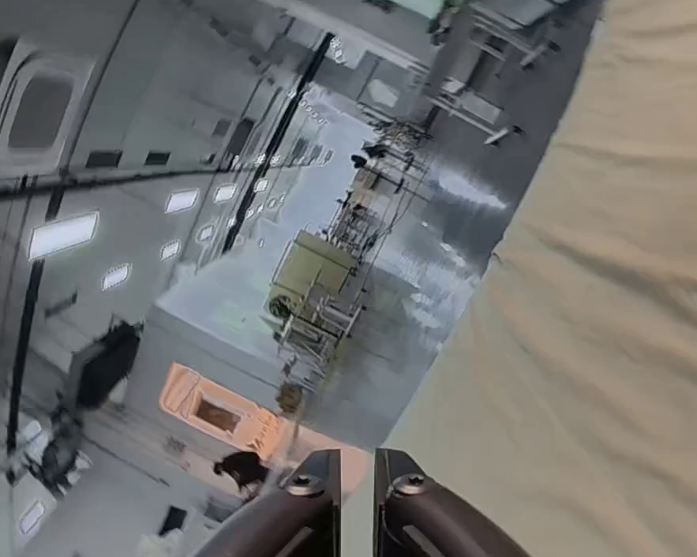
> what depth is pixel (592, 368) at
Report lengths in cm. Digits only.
48.3
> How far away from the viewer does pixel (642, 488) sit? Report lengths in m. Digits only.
0.327
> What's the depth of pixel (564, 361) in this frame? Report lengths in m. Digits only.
0.546
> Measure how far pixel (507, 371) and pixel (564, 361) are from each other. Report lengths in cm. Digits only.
15.5
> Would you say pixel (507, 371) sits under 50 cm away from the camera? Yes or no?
no
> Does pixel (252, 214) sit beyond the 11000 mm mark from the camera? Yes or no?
no
